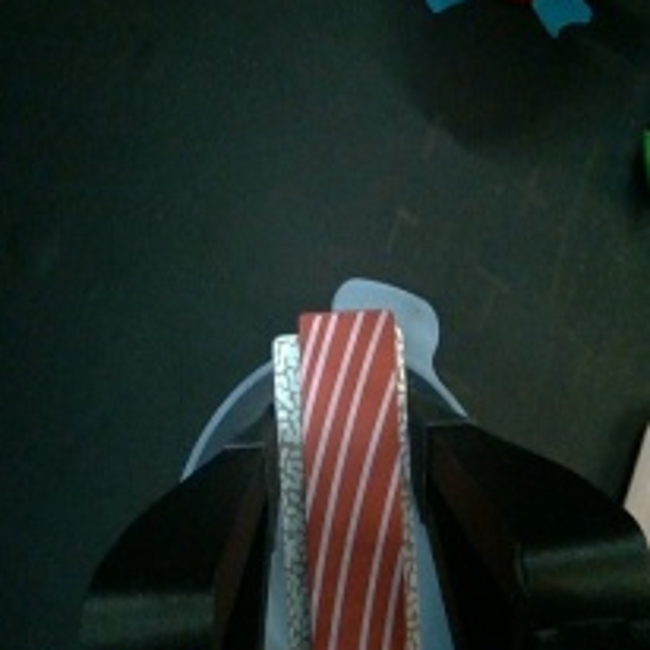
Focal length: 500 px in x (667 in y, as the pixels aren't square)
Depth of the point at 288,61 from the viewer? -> It's about 24 cm away.
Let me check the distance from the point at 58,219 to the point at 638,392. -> Looks like 27 cm.
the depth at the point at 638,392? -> It's roughly 22 cm from the lens.
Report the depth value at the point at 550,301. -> Around 23 cm.
